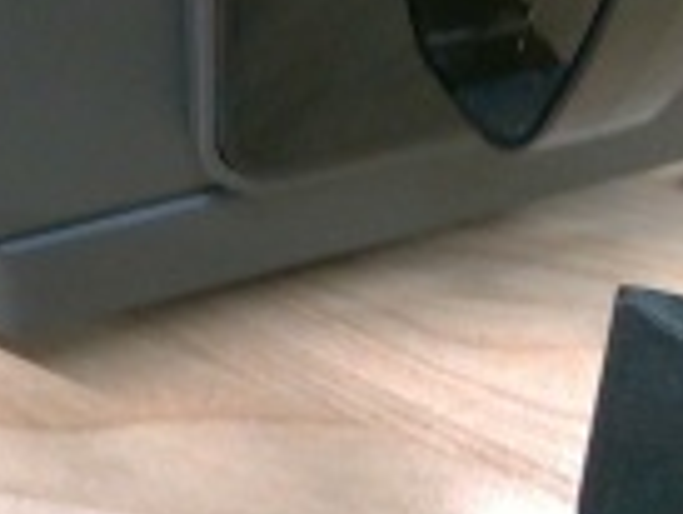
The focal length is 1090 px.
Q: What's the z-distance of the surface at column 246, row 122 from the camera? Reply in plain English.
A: Roughly 13.6 centimetres from the viewpoint.
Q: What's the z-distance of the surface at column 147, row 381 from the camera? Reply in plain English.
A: Roughly 17.8 centimetres from the viewpoint.
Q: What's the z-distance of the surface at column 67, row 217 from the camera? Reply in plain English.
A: Roughly 14.4 centimetres from the viewpoint.
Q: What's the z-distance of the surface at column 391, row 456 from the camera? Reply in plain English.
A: Roughly 17.4 centimetres from the viewpoint.
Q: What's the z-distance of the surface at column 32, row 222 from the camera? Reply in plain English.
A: Roughly 14.2 centimetres from the viewpoint.
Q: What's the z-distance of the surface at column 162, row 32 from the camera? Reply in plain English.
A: Roughly 12.8 centimetres from the viewpoint.
